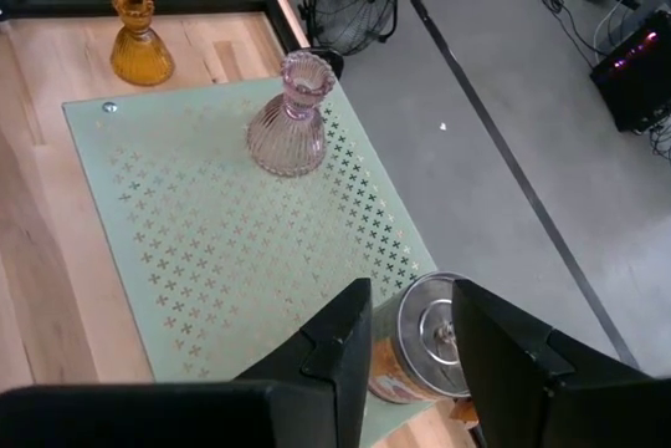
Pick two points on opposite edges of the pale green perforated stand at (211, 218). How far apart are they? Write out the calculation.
Physical size ~ 22.5 cm
Edges: (113, 253), (379, 161)
Apparent size = sqrt((379 - 113)**2 + (253 - 161)**2) = 281 px
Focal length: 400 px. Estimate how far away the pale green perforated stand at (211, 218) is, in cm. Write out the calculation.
Depth = focal length * physical size / apparent size = 400 * 22.5 / 281 = 32.0 cm
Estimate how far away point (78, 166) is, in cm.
42.4
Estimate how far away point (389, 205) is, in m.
0.365
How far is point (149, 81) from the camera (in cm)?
48.2
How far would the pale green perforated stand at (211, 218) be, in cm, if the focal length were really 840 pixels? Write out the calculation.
Depth = focal length * physical size / apparent size = 840 * 22.5 / 281 = 67.3 cm
